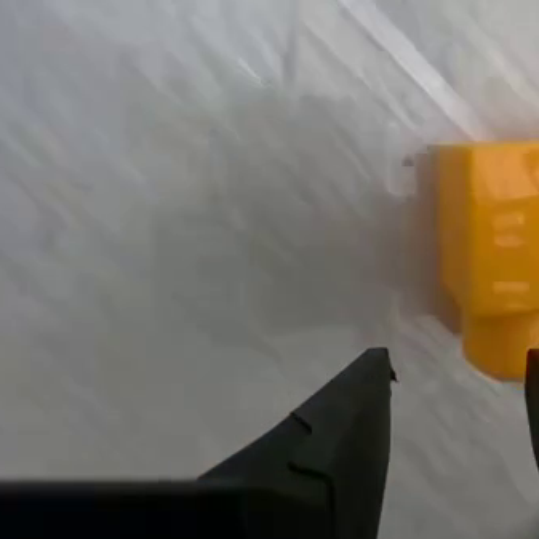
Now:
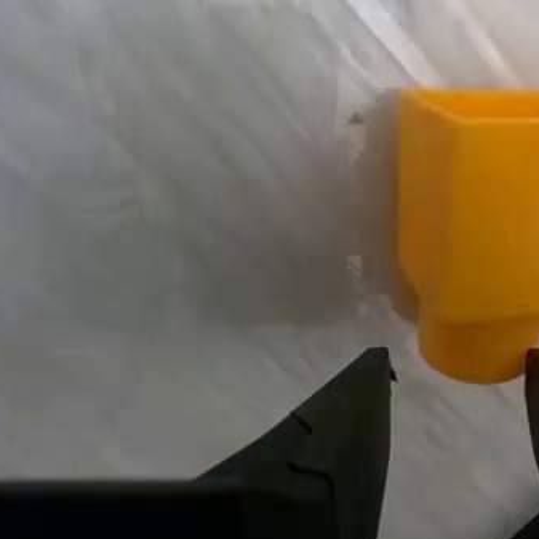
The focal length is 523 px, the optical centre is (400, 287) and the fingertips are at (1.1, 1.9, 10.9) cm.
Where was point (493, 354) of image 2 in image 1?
[520, 350]
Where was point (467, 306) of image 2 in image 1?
[488, 298]
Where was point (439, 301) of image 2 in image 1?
[469, 302]
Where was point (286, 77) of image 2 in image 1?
[354, 132]
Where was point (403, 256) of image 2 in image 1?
[445, 273]
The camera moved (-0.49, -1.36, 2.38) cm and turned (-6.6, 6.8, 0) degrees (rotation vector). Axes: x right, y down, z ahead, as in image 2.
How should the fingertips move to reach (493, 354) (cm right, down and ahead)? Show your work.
Match in image 1: (520, 350)
Lens distortion: small
Corrected for the turn = (520, 350) rotated by (6.6, -6.8, 0) degrees = (455, 289)
Parallax in y = 289 - 354 = -65 px
Pixels from centre = 289 - 287 = 2 px
Depth = (focal length × move down - pixels from centre × move ahead) / parallax = (523 × (-1.36) - 2 × 2.38) / (-65) = (-711.28 - 4.76) / (-65) = -716.04 / (-65) = 11.0 cm
Right of the camera = (x - centre x) × depth / focal length = (493 - 400) × 11.0 / 523 = 2.0 cm
Down from the camera = (y - centre y) × depth / focal length = (354 - 287) × 11.0 / 523 = 1.4 cm
From the fingertips = (right, down, depth) - fingertips = (2.0, 1.4, 11.0) - (1.1, 1.9, 10.9) = (0.9, -0.5, 0.1) cm
Would the fingertips close on that exact spot? yes
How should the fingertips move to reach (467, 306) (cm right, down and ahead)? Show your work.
Match in image 1: (488, 298)
Lens distortion: small
Corrected for the turn = (488, 298) rotated by (6.6, -6.8, 0) degrees = (425, 238)
Parallax in y = 238 - 306 = -68 px
Pixels from centre = 238 - 287 = -49 px
Depth = (focal length × move down - pixels from centre × move ahead) / parallax = (523 × (-1.36) - (-49) × 2.38) / (-68) = (-711.28 - (-116.62)) / (-68) = -594.66 / (-68) = 8.7 cm
Right of the camera = (x - centre x) × depth / focal length = (467 - 400) × 8.7 / 523 = 1.1 cm
Down from the camera = (y - centre y) × depth / focal length = (306 - 287) × 8.7 / 523 = 0.3 cm
From the fingertips = (right, down, depth) - fingertips = (1.1, 0.3, 8.7) - (1.1, 1.9, 10.9) = (0.0, -1.6, -2.2) cm
Would the fingertips close on that exact spot? no
